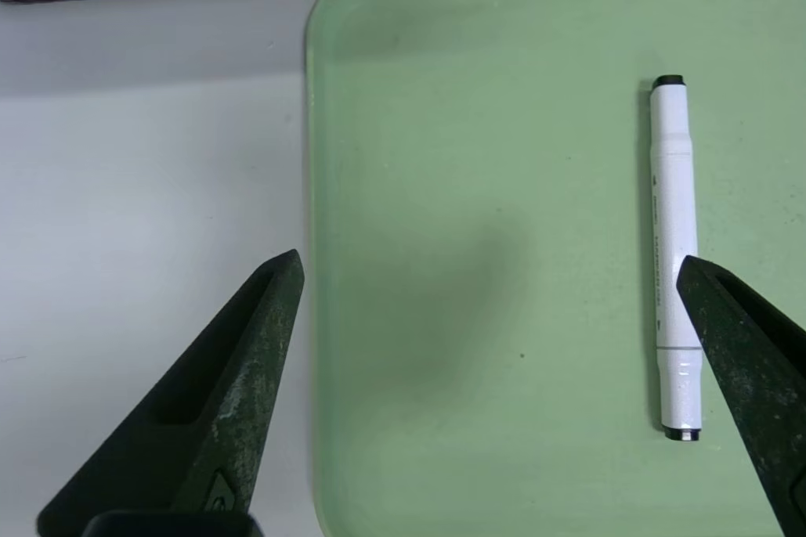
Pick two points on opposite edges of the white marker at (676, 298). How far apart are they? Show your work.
Physical span ≈ 15.7 cm
Edges: (666, 75), (683, 440)
Apparent span = √((683 - 666)² + (440 - 75)²) = 365 px
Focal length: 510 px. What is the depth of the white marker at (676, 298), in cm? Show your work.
Depth = focal length · physical span / apparent span = 510 · 15.7 / 365 = 21.9 cm
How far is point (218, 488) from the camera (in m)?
0.075
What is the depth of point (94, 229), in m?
0.238
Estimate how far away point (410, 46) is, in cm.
24.1
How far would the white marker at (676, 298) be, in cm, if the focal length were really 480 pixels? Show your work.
Depth = focal length · physical span / apparent span = 480 · 15.7 / 365 = 20.6 cm
